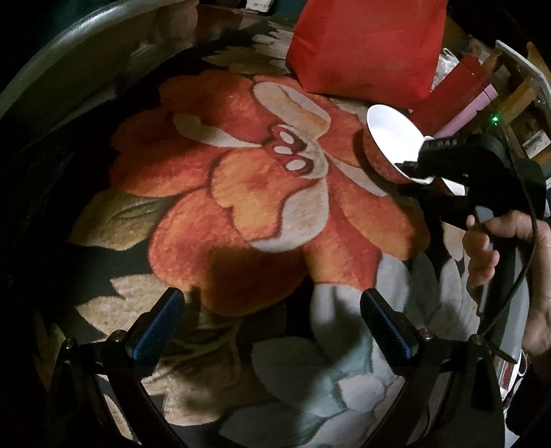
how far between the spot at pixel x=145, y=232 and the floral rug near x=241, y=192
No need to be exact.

~0.08 m

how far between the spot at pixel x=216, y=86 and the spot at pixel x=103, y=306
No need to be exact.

~0.26 m

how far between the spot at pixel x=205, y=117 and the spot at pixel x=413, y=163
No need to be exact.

~0.22 m

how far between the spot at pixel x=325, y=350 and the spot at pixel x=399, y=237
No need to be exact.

~0.15 m

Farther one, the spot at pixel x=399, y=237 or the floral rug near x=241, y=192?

the spot at pixel x=399, y=237

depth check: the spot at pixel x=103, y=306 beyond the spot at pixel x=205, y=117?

no

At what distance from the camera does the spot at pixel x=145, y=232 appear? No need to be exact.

~0.14 m

